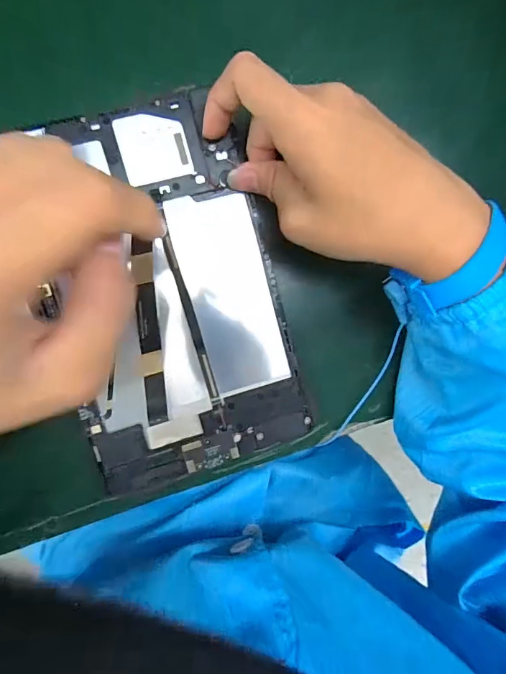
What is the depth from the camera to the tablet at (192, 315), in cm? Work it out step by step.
Edge pixels: (120, 110), (210, 470)
Actual size parallel to the image plane ≈ 24.2 cm
Apparent size = √((210 - 120)² + (470 - 110)²) = 371 px
Focal length ≈ 400 px
Depth = focal length × actual size / apparent size = 400 × 24.2 / 371 = 26.1 cm
